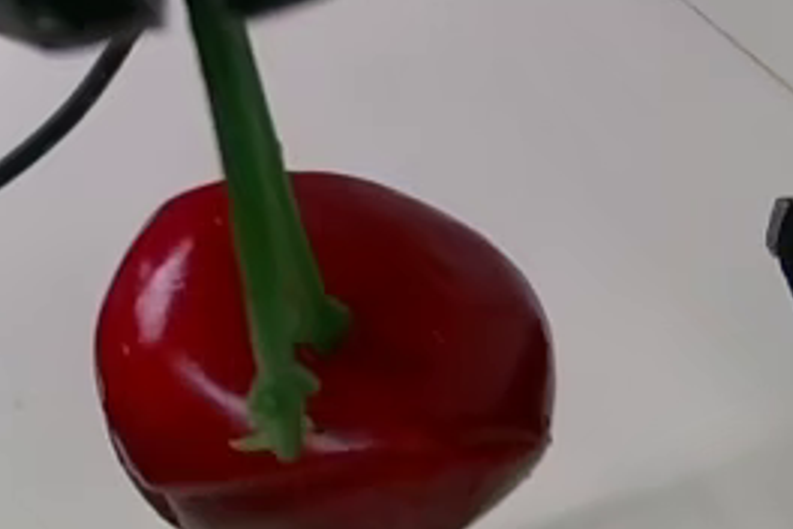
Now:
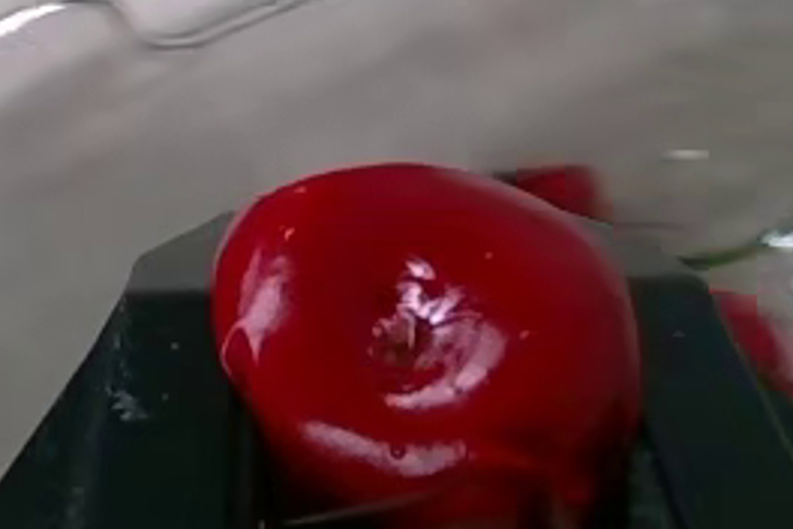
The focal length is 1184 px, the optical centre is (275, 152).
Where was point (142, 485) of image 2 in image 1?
on the gripper
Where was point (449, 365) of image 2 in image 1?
moved
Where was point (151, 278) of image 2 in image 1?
on the gripper
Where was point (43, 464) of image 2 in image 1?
on the gripper
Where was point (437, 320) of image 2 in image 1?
moved
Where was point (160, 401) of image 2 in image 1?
on the gripper
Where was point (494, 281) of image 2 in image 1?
on the gripper
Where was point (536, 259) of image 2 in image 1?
on the gripper
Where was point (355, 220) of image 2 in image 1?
on the gripper
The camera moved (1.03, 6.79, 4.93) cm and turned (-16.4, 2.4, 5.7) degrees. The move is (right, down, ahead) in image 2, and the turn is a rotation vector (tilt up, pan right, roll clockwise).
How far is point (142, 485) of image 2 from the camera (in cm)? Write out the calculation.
In image 1: it moves with the camera, so can't triangulate
Depth ≈ 6.1 cm
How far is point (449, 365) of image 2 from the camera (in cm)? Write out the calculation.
In image 1: it moved, so can't triangulate
Depth ≈ 6.5 cm
